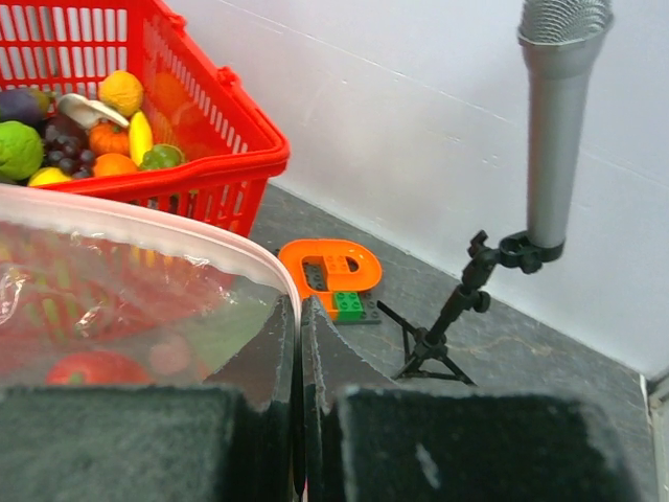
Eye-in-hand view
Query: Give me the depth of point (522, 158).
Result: 596 mm
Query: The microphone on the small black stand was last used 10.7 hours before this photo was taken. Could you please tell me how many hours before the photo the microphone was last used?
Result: The microphone was last used 10.7 hours before the photo was taken.
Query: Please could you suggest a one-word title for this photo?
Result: Robotics
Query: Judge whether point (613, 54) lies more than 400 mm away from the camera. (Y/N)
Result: Y
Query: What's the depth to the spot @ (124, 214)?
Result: 146 mm
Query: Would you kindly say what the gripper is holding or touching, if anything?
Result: The pale-pink rim of a clear bag
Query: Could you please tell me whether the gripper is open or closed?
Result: Closed, or nearly so
